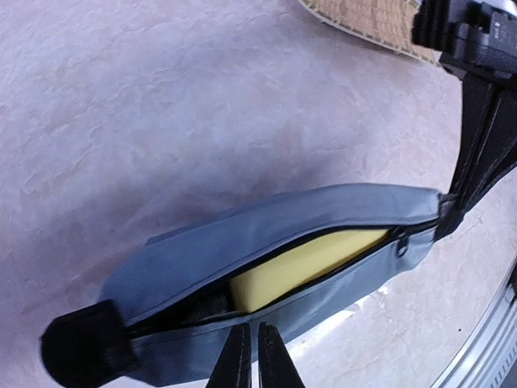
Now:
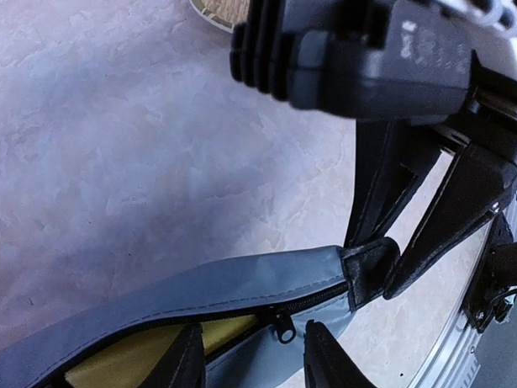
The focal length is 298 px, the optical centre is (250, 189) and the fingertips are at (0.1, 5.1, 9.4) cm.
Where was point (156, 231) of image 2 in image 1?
[276, 171]
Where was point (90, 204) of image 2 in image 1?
[221, 144]
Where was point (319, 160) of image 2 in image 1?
[398, 132]
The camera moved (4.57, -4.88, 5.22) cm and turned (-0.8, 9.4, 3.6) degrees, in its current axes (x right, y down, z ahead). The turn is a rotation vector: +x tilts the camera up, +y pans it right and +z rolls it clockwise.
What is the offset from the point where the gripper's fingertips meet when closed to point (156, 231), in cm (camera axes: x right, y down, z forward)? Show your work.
Match in image 1: (276, 171)
Lens distortion: small
Without the rotation = (276, 171) rotated by (0.8, -9.4, -3.6) degrees = (226, 167)
Shift in x = 226 - 156 = 70 px
Pixels from centre = 226 - 250 = -24 px
Depth = (focal length · move right - pixels from centre · move ahead) / shift = (298 · 4.57 - (-24) · 5.22) / 70 = (1361.86 - (-125.28)) / 70 = 1487.14 / 70 = 21.2 cm
Right of the camera ≈ -6.9 cm
Down from the camera ≈ 3.1 cm
Offset = (right, down, depth) - fingertips = (-6.9, 3.1, 21.2) - (0.1, 5.1, 9.4) = (-7.0, -2.0, 11.8) cm
Would the fingertips close on that exact spot? no
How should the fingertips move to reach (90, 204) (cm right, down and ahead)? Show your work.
Match in image 1: (221, 144)
Lens distortion: too large to triangulate
Depth by eye ≈ 19.0 cm
Right of the camera ≈ -11.3 cm
Down from the camera ≈ 1.1 cm
Offset = (right, down, depth) - fingertips = (-11.3, 1.1, 19.0) - (0.1, 5.1, 9.4) = (-11.4, -4.0, 9.6) cm
Would the fingertips close on that exact spot? no
